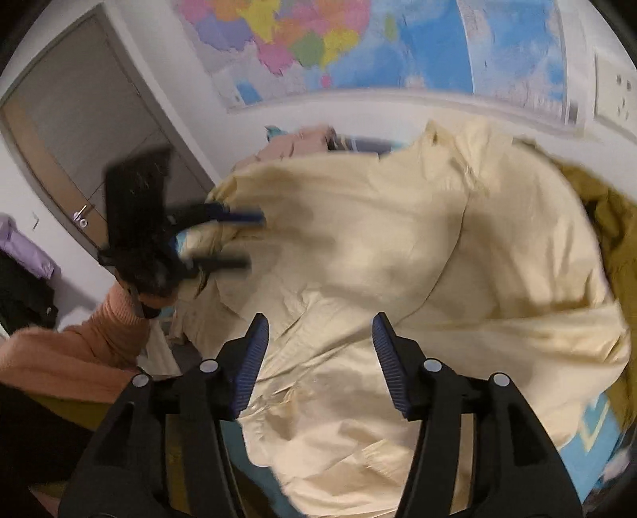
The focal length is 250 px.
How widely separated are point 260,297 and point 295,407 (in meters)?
0.137

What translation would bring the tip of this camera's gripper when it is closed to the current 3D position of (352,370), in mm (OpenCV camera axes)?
(29, 63, 77)

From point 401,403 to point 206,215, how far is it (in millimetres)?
243

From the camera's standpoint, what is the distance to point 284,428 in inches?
7.75

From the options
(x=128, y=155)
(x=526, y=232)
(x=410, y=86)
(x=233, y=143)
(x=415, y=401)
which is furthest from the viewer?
(x=128, y=155)

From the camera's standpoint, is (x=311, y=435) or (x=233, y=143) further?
(x=233, y=143)

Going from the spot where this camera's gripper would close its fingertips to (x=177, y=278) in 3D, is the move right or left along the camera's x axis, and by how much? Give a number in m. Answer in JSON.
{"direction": "left", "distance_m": 0.126}

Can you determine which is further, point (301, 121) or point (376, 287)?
point (301, 121)

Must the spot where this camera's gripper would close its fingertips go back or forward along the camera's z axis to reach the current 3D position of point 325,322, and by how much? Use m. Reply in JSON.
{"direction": "forward", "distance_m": 0.112}

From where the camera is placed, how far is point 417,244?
24.0 cm

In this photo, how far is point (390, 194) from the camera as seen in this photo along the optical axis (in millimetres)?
303

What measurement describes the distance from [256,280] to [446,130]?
0.342 m

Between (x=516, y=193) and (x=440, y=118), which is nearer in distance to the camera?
(x=516, y=193)

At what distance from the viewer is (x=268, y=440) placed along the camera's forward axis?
0.194m

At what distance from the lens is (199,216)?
9.19 inches

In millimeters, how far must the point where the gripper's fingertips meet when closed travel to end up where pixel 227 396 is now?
71

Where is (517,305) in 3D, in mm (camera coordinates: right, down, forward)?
(184, 41, 168)

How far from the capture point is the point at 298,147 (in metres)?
0.452

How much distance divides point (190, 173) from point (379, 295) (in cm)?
154.0

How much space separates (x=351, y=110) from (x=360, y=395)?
432 millimetres

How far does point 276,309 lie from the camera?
27.3 centimetres

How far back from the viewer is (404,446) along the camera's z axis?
146 millimetres

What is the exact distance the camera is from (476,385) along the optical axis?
0.061 m

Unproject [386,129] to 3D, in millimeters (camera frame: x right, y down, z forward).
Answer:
(114, -224, 362)

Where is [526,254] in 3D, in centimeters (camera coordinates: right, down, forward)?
(19.0, -0.6, 16.4)

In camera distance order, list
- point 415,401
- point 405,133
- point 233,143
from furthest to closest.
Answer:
point 233,143 > point 405,133 > point 415,401

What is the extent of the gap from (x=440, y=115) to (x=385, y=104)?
0.305 feet
